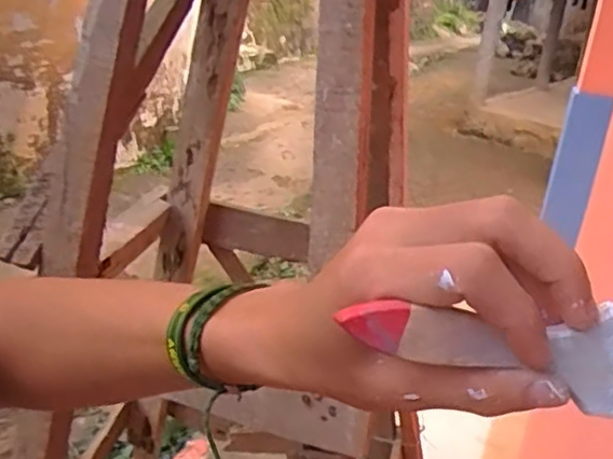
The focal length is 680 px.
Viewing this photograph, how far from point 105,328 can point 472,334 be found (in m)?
0.20

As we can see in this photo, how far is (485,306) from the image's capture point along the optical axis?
22.7 centimetres

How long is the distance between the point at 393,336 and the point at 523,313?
45 millimetres

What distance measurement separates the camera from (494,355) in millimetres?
244

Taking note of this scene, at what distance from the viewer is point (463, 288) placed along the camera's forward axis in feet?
0.74

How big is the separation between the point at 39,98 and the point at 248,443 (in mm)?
2120

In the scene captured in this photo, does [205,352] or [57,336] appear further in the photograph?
[57,336]

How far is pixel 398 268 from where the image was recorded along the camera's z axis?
0.798 ft

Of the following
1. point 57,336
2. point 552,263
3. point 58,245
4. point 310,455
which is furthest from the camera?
point 58,245

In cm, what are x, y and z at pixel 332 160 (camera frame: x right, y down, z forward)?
(2.2, -5.6, 54.4)

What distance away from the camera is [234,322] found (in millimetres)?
326

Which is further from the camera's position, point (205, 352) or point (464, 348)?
point (205, 352)

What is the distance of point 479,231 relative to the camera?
0.797 feet

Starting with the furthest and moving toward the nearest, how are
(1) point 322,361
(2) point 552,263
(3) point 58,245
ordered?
(3) point 58,245 → (1) point 322,361 → (2) point 552,263

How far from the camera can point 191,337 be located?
332mm

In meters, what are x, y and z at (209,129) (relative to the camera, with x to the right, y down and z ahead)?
(-0.125, -0.130, 0.888)

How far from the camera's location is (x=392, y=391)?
0.27m

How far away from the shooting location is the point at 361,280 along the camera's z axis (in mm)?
250

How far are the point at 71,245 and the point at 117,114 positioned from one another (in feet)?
0.41

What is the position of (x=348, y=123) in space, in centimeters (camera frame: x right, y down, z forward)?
(3.3, -8.5, 53.8)

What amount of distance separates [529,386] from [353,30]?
0.37 metres

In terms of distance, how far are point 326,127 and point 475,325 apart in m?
0.33
